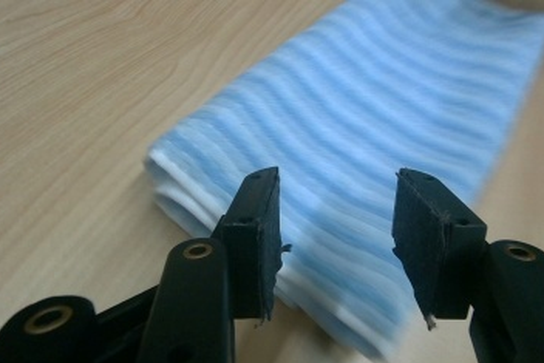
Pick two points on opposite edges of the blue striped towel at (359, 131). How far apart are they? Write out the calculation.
Real span ≈ 14.5 cm
Opposite edges: (248, 71), (476, 194)
Span in the image = √((476 − 248)² + (194 − 71)²) = 259 px
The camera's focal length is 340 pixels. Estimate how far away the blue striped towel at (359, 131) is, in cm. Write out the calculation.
Distance = focal length × real span / span in the image = 340 × 14.5 / 259 = 19.0 cm
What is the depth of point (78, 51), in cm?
19.8
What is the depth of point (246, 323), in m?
0.141
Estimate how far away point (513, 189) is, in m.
0.203
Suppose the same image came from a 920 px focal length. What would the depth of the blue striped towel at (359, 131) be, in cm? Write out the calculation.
Distance = focal length × real span / span in the image = 920 × 14.5 / 259 = 51.5 cm
